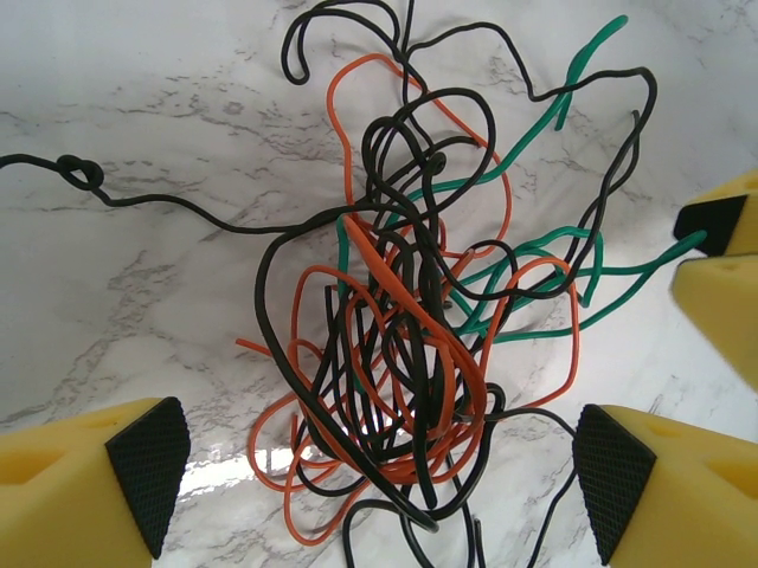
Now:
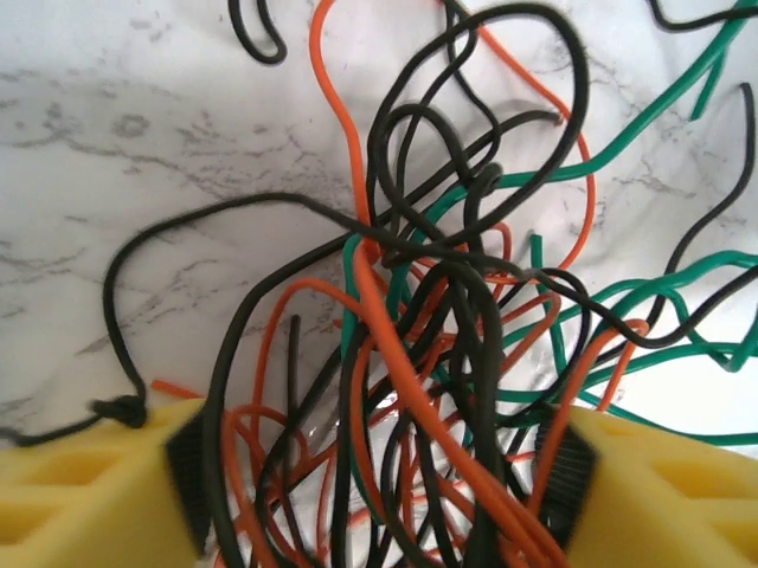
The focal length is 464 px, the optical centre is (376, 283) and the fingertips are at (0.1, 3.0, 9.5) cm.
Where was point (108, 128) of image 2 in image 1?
[221, 109]
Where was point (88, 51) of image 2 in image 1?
[213, 66]
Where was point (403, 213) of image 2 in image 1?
[384, 191]
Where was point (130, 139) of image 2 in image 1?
[233, 115]
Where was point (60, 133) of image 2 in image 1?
[197, 110]
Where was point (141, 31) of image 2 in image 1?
[240, 55]
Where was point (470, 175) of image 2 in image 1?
[425, 160]
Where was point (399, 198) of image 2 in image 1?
[380, 180]
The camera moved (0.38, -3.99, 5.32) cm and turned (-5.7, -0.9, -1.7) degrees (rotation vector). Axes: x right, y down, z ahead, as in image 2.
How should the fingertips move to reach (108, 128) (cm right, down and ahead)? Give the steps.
Match in image 1: (221, 109)
Lens distortion: small
Corrected for the turn = (221, 109) rotated by (5.7, 0.9, 1.7) degrees = (229, 51)
Parallax in x = 229 - 108 = 121 px
Pixels from centre = 229 - 376 = -147 px
Depth = (focal length * move right - pixels from centre * move ahead) / parallax = (464 * 0.38 - (-147) * 5.32) / 121 = (176.32 - (-782.04)) / 121 = 958.36 / 121 = 7.9 cm
Right of the camera = (x - centre x) * depth / focal length = (108 - 376) * 7.9 / 464 = -4.6 cm
Down from the camera = (y - centre y) * depth / focal length = (128 - 283) * 7.9 / 464 = -2.6 cm
Offset = (right, down, depth) - fingertips = (-4.6, -2.6, 7.9) - (0.1, 3.0, 9.5) = (-4.7, -5.6, -1.6) cm
Is that point where the fingertips would close? no
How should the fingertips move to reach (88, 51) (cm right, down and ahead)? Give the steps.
Match in image 1: (213, 66)
Lens distortion: small
Corrected for the turn = (213, 66) rotated by (5.7, 0.9, 1.7) degrees = (220, 3)
Parallax in x = 220 - 88 = 132 px
Pixels from centre = 220 - 376 = -156 px
Depth = (focal length * move right - pixels from centre * move ahead) / parallax = (464 * 0.38 - (-156) * 5.32) / 132 = (176.32 - (-829.92)) / 132 = 1006.24 / 132 = 7.6 cm
Right of the camera = (x - centre x) * depth / focal length = (88 - 376) * 7.6 / 464 = -4.7 cm
Down from the camera = (y - centre y) * depth / focal length = (51 - 283) * 7.6 / 464 = -3.8 cm
Offset = (right, down, depth) - fingertips = (-4.7, -3.8, 7.6) - (0.1, 3.0, 9.5) = (-4.8, -6.8, -1.9) cm
Is that point where the fingertips would close? no
